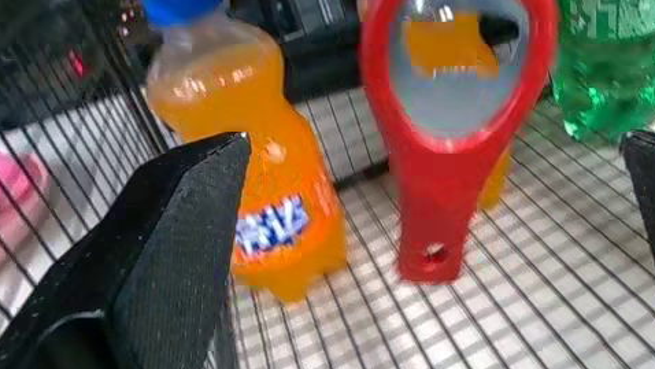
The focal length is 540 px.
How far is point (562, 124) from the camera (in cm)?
34.2
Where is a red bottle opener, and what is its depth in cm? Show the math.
Location: (441, 172)
Opposite edges: (363, 84), (513, 133)
Span in the image = √((513 − 363)² + (133 − 84)²) = 158 px
Actual span ≈ 3.8 cm
Depth = focal length × actual span ÷ span in the image = 540 × 3.8 ÷ 158 = 13.0 cm
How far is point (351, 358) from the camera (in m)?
0.229
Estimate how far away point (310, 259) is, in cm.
25.5
